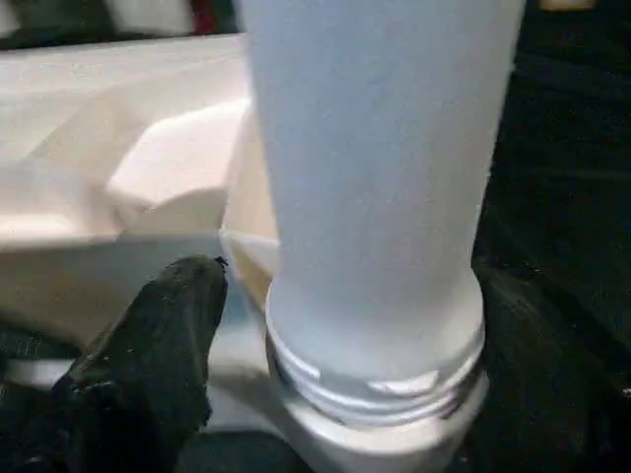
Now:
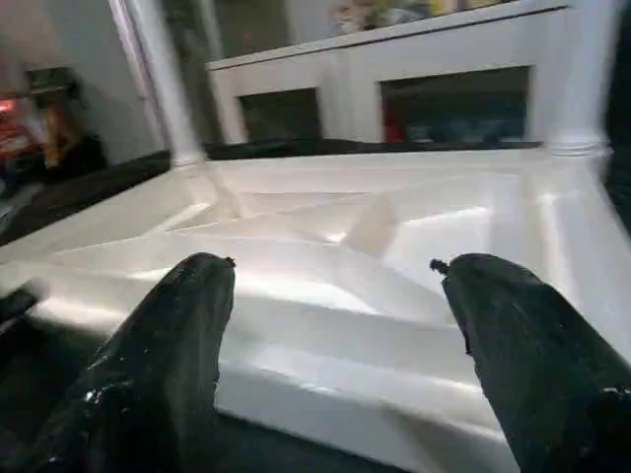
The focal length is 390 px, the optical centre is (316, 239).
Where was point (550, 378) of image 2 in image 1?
on the gripper
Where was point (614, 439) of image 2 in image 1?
on the gripper
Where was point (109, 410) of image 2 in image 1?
on the gripper
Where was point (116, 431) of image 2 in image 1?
on the gripper
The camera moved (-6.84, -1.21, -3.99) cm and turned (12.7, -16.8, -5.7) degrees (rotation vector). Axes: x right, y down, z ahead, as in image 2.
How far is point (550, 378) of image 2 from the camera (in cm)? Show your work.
Same point in image 1: it moves with the camera, so can't triangulate
Depth by eye ≈ 6.5 cm
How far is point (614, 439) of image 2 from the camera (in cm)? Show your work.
Same point in image 1: it moves with the camera, so can't triangulate
Depth by eye ≈ 5.6 cm
